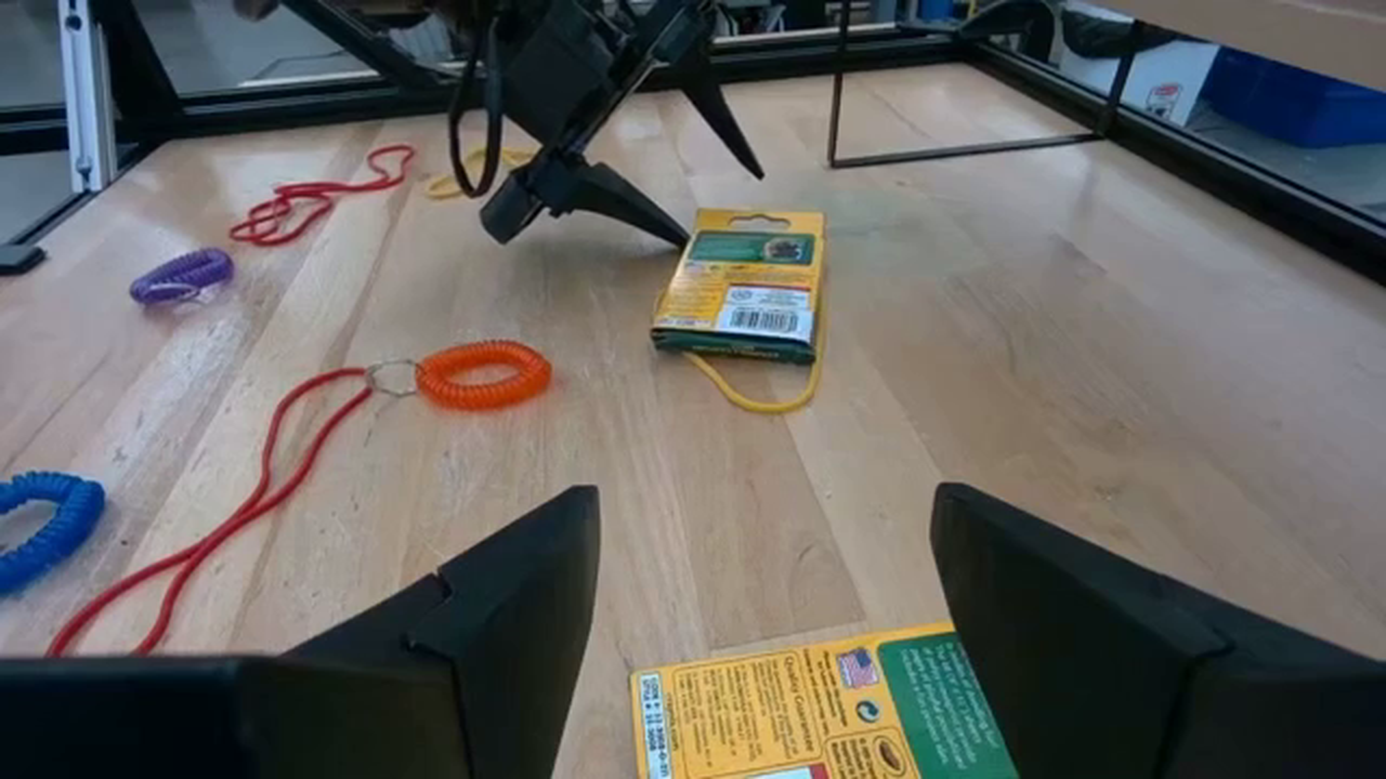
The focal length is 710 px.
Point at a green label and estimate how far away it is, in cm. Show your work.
Pixel: (720, 247)
Edge pixels: (694, 245), (811, 250)
Span in the image = √((811 - 694)² + (250 - 245)²) = 117 px
Physical span ≈ 6.0 cm
Distance from the camera = focal length × physical span / span in the image = 710 × 6.0 / 117 = 36.4 cm
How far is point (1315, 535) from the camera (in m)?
0.23
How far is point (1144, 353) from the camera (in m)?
0.31
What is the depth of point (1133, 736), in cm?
6.4
